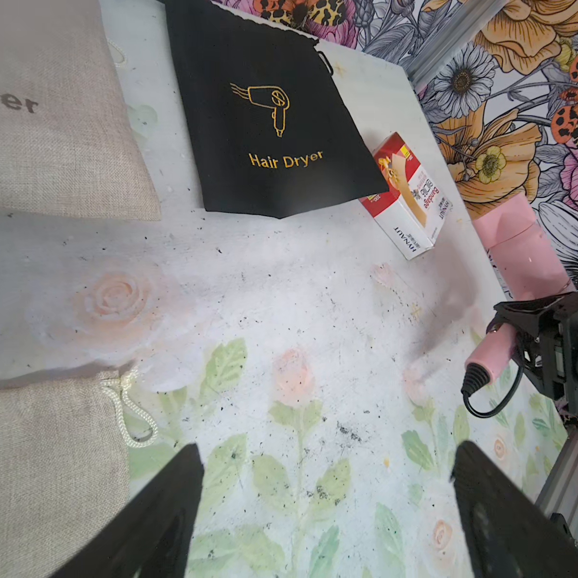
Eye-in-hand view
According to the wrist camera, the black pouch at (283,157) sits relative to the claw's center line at 3.7 cm up.
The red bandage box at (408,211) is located 35.9 cm from the end effector's fingertips.
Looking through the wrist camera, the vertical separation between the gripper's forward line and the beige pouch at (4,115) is 8.3 cm up.
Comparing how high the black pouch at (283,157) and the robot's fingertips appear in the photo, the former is higher.
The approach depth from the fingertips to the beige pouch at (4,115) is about 13.3 cm.
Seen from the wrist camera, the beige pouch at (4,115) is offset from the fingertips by 17.9 cm left.
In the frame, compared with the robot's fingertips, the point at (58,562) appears lower.
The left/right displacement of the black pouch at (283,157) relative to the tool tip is 5.6 cm left.
